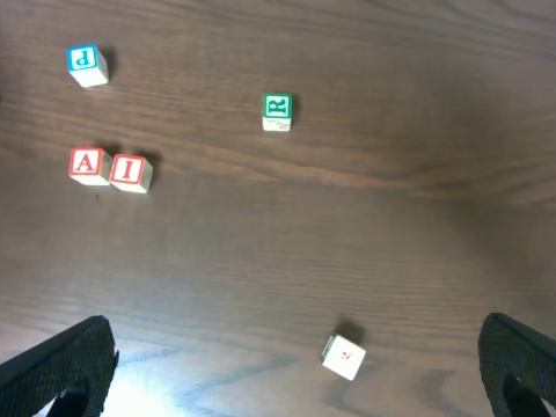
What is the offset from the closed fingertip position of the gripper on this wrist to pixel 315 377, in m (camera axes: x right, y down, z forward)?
(0.034, 0.131, 0.273)

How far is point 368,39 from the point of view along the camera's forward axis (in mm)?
456

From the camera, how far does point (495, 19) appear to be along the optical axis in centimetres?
46.8

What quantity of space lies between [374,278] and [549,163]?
0.25 meters

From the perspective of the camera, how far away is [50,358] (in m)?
0.07

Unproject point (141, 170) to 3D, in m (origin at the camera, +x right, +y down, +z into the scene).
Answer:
(-0.136, -0.038, 0.381)

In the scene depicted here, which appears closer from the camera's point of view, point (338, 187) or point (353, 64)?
point (338, 187)

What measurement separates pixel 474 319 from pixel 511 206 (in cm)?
13.4

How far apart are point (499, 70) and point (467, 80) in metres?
0.05

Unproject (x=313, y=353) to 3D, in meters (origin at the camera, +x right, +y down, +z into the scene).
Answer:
(0.036, 0.145, 0.373)

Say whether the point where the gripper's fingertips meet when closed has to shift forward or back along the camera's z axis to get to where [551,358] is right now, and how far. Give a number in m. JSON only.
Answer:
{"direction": "back", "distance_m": 0.026}

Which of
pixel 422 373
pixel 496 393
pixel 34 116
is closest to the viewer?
pixel 496 393

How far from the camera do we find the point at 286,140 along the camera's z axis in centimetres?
42.3

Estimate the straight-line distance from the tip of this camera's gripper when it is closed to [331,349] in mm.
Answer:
273

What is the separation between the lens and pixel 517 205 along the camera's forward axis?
1.350ft

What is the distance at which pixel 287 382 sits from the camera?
14.42 inches

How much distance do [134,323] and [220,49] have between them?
12.62 inches

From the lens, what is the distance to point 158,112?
1.401 ft

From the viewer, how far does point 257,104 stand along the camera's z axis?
432 millimetres

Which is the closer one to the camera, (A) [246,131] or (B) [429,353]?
(B) [429,353]

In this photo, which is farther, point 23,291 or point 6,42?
point 6,42

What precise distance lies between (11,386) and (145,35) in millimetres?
466

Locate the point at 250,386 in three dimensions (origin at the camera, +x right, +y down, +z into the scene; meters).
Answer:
(-0.026, 0.172, 0.365)

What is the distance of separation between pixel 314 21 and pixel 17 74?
351mm

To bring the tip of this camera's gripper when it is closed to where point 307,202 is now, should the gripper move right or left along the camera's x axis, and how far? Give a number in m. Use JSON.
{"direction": "right", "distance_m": 0.029}

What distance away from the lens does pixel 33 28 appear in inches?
17.67

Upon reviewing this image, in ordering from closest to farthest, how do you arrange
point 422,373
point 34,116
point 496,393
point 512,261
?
point 496,393 < point 422,373 < point 512,261 < point 34,116
